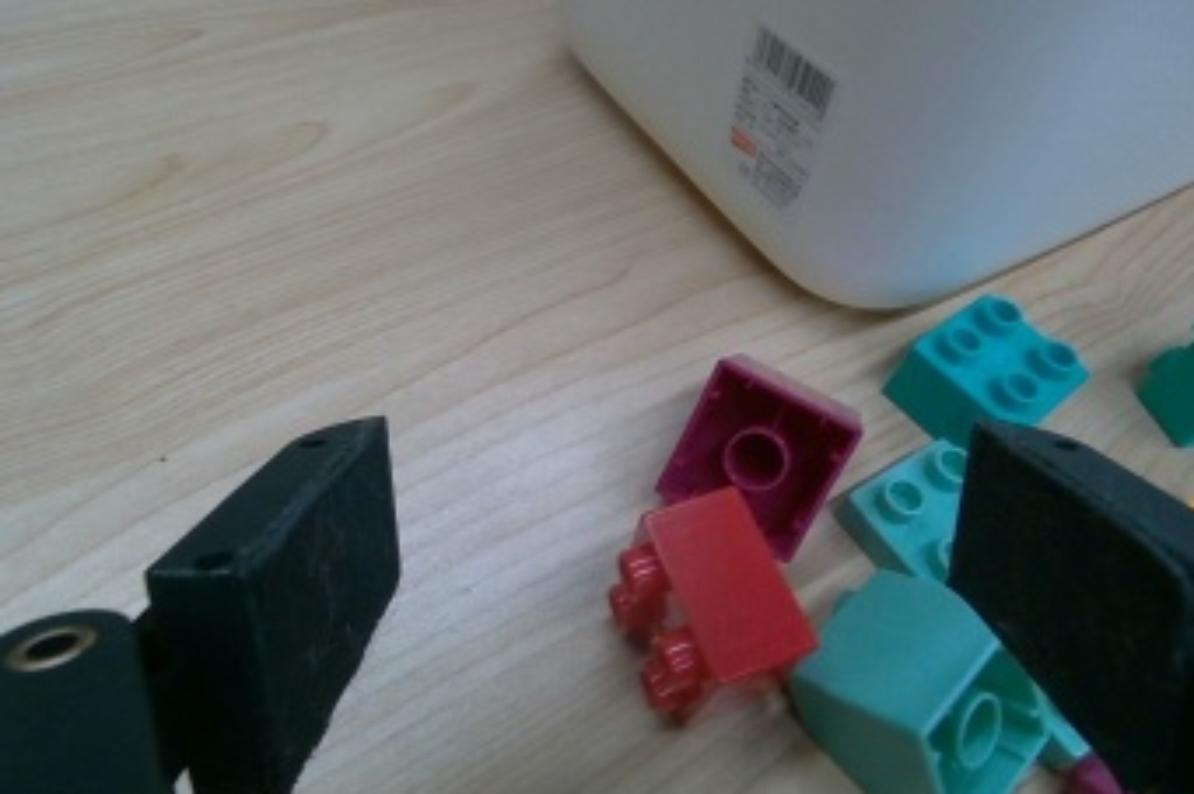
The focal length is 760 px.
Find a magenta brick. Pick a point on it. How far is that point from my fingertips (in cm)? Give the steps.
Where the fingertips would meet: pixel (667, 471), depth ≈ 11.4 cm
Magenta brick: pixel (768, 438), depth ≈ 15.8 cm
Forward = object depth − fingertip depth = 15.8 − 11.4 = 4.4 cm
Right of the fingertips ≈ 2.5 cm
Down from the fingertips ≈ -0.4 cm
Straight-line distance = √(forward² + right² + down²) = √(4.4² + 2.5² + (-0.4)²) = 5.1 cm
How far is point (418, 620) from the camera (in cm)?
14.9
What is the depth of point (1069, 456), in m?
0.08
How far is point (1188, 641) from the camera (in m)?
0.06
